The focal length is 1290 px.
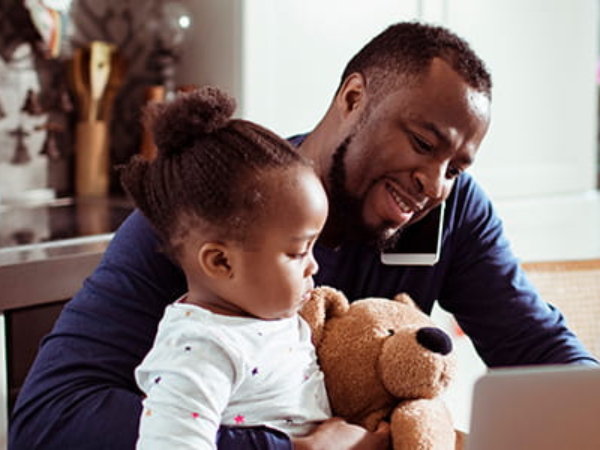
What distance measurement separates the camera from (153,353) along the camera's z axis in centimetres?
124

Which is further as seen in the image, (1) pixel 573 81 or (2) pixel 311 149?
(1) pixel 573 81

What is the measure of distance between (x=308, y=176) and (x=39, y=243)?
100cm

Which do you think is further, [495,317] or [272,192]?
[495,317]

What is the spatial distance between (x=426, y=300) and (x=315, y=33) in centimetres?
129

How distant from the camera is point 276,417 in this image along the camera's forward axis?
132 cm

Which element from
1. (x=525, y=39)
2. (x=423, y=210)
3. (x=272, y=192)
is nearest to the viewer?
(x=272, y=192)

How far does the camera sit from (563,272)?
2290 mm

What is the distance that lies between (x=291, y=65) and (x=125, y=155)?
18.6 inches

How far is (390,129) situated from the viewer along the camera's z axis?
1.53 m

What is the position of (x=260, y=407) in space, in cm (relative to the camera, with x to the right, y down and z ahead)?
(-4, 18, 130)

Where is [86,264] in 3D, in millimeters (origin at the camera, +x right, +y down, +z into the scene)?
(-341, 64, 2117)

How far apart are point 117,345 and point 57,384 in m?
0.07

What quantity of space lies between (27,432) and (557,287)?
1.14 m

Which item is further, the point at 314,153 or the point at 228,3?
the point at 228,3

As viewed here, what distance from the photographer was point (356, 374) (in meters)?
1.35

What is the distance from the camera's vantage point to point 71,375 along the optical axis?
4.59 feet

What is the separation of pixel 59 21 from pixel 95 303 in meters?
1.50

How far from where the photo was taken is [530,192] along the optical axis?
3.44 m

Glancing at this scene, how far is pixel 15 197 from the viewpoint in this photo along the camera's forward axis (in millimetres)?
2841

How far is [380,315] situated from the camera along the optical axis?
1.38m

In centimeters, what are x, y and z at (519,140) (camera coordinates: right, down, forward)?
(58, -23, 340)

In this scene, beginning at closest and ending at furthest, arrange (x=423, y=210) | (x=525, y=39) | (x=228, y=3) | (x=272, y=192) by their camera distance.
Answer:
(x=272, y=192) → (x=423, y=210) → (x=228, y=3) → (x=525, y=39)
